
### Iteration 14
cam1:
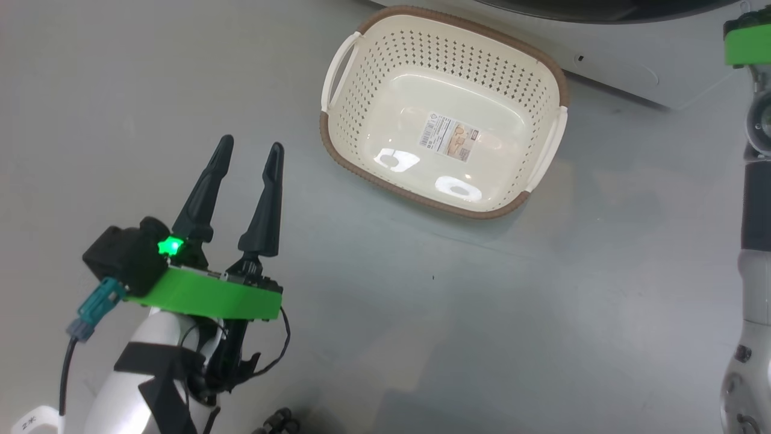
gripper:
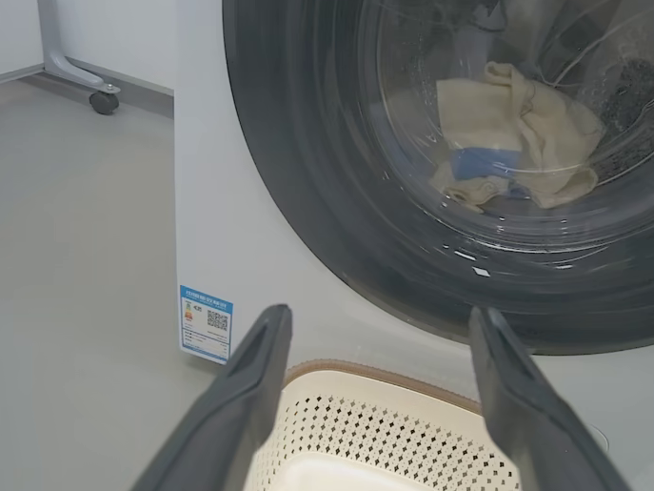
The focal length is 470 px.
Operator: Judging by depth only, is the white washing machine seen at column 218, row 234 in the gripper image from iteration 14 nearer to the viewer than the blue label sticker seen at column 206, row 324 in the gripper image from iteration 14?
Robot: Yes.
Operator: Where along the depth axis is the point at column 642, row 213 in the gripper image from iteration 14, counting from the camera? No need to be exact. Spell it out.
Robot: Thirty-seven centimetres.

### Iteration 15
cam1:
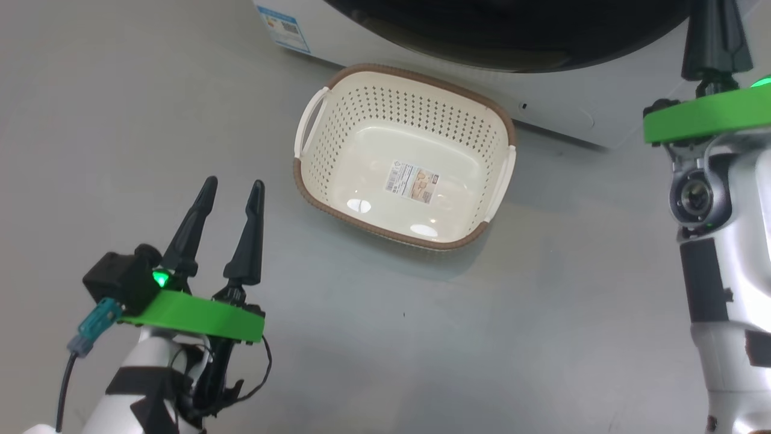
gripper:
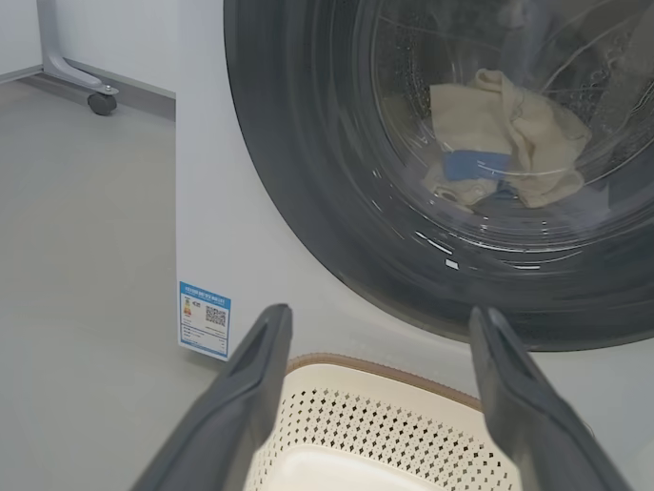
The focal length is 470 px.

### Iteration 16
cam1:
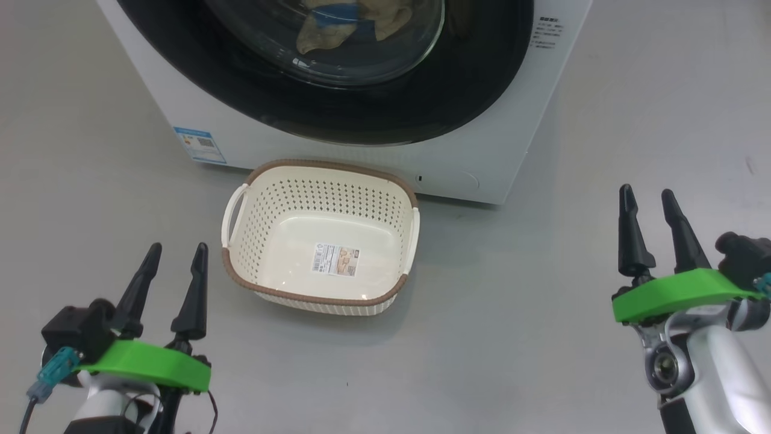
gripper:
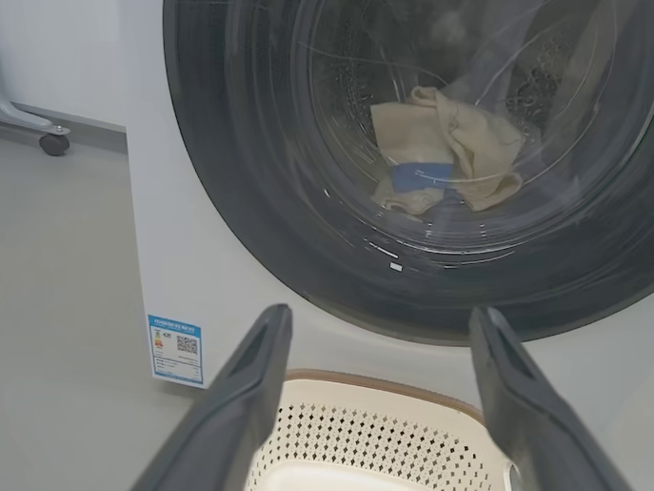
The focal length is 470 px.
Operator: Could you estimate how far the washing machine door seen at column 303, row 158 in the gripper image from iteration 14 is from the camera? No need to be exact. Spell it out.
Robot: Forty centimetres.
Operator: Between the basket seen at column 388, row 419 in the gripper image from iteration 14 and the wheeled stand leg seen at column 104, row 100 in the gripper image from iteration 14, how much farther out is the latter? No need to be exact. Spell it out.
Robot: Seventy-four centimetres.
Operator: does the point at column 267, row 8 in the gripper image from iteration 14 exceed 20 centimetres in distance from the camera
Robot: Yes.
